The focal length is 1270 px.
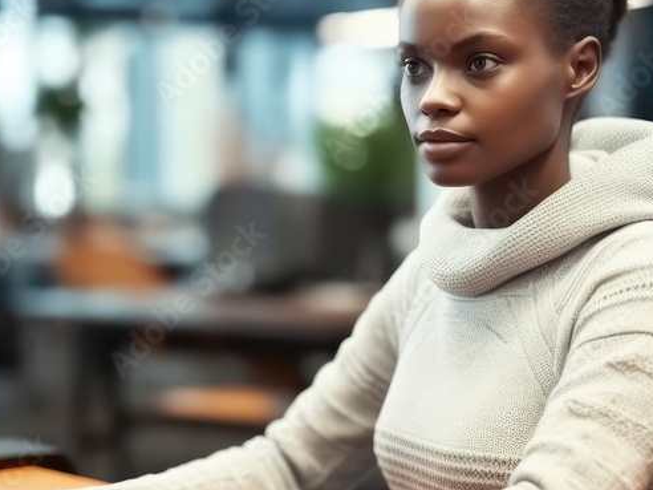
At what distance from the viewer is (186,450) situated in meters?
5.74

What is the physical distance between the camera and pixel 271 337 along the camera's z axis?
462 cm

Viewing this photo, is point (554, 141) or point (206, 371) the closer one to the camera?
point (554, 141)

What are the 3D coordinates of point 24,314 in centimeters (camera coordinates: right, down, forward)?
(-149, 34, 623)

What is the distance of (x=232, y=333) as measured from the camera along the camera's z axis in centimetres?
472

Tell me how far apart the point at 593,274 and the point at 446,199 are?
31cm

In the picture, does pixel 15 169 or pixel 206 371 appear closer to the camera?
pixel 206 371

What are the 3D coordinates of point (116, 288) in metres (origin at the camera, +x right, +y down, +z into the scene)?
(-0.95, 0.20, 5.69)

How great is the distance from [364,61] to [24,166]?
9.28ft

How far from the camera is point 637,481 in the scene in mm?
1025

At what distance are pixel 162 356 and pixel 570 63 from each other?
494 cm

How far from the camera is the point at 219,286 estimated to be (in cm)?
528

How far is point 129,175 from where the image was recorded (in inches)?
374

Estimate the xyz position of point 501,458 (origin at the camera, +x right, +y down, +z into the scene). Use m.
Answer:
(0.16, 0.20, 1.17)

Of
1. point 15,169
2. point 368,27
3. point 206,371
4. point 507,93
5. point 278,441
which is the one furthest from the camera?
point 368,27

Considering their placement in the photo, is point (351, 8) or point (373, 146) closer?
point (373, 146)

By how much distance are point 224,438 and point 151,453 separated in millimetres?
1161

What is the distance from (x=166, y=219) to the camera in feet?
30.6

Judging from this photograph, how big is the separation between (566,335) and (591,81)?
283 mm

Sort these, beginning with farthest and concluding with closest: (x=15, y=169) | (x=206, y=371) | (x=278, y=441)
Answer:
(x=15, y=169) → (x=206, y=371) → (x=278, y=441)

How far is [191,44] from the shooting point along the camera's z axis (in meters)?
9.43

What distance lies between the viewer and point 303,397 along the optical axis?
5.09 feet

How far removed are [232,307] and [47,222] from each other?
10.3 ft
